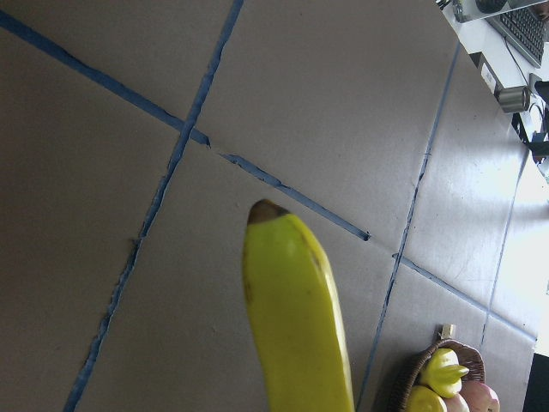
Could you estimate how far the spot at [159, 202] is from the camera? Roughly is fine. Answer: 0.35 m
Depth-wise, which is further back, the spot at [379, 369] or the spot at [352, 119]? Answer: the spot at [379, 369]
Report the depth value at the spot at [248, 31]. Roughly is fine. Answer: 0.40 m
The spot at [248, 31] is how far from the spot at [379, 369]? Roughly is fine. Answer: 0.49 m
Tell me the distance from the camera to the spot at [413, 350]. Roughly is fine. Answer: 0.66 m
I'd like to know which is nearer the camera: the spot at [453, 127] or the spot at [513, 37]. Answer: the spot at [453, 127]
